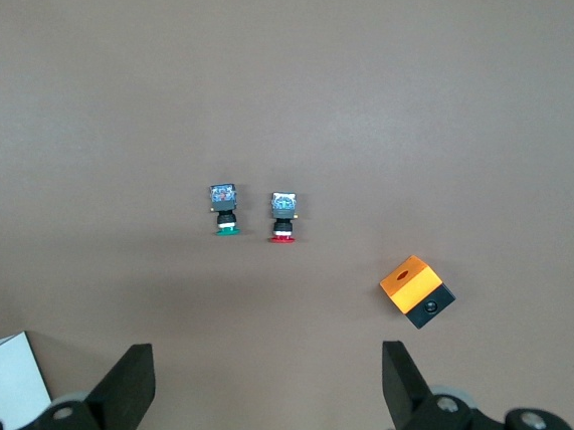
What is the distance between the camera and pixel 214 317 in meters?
0.644

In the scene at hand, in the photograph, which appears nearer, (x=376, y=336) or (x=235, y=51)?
(x=235, y=51)

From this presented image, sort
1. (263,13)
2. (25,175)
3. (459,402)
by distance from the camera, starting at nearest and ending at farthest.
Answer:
(459,402), (263,13), (25,175)

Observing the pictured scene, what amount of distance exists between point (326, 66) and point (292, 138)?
12.1 cm

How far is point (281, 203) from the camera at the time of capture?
0.594 metres

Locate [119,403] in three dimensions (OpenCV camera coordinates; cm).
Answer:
(-5.2, 5.9, 12.2)

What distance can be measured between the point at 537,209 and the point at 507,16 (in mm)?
303

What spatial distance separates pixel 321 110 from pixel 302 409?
1.630 feet

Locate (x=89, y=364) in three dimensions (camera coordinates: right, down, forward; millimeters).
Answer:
(-330, 250, 658)

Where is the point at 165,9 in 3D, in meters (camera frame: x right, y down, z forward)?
(-0.185, -0.313, 0.585)

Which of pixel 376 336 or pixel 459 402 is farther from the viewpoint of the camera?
pixel 376 336

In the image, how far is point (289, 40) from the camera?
587 millimetres

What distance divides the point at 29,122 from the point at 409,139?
59.8 centimetres

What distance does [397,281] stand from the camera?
1.915ft

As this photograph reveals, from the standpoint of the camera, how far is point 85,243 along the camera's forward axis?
63.3 cm

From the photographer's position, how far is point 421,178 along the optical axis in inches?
23.97

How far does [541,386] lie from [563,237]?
0.834 feet

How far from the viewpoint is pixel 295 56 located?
590 millimetres

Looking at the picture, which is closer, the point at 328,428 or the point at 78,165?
the point at 78,165

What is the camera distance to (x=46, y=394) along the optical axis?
2.160 ft

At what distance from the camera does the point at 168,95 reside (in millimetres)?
602

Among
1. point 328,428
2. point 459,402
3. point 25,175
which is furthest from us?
point 328,428

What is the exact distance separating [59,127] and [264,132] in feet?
1.062
